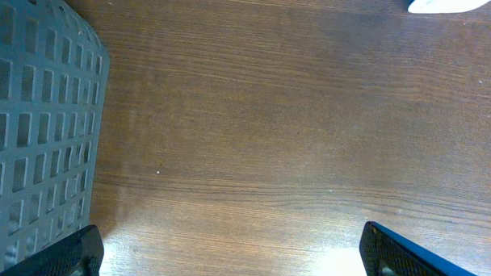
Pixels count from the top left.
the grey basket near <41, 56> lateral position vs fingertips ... left: 15.8 centimeters
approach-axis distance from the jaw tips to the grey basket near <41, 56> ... 15.4 centimeters
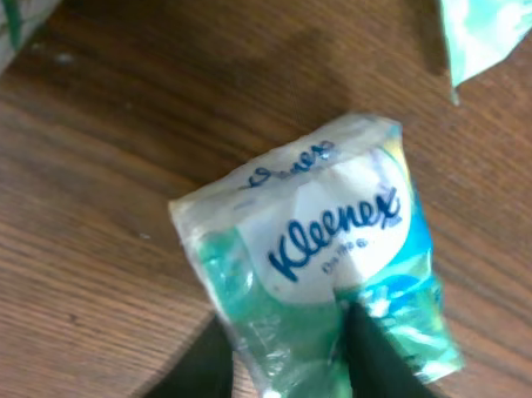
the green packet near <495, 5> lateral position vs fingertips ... right: 4.6 centimeters
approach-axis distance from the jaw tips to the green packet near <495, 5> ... 2.1 centimeters
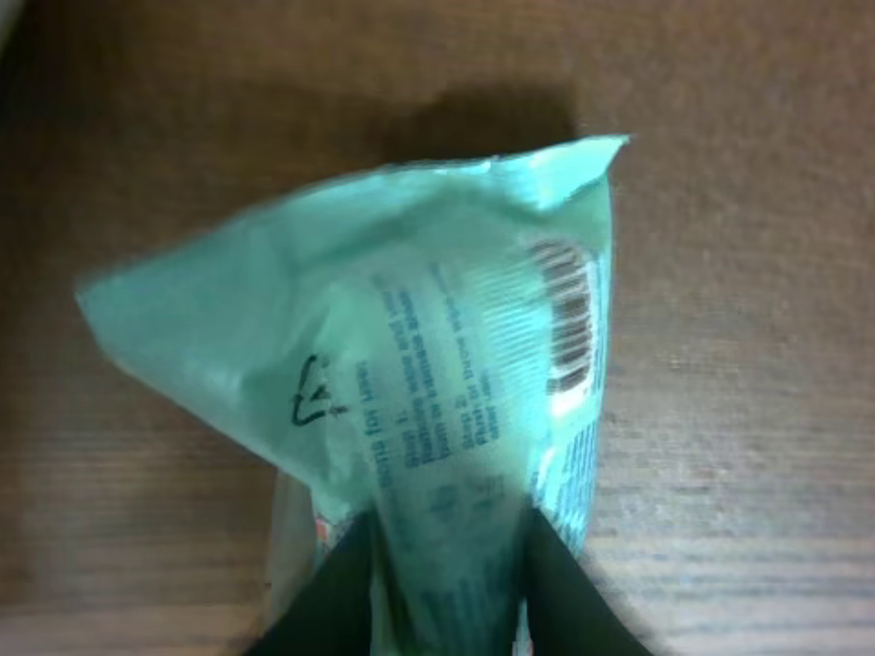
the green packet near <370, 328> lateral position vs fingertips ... left: 0.9 centimeters
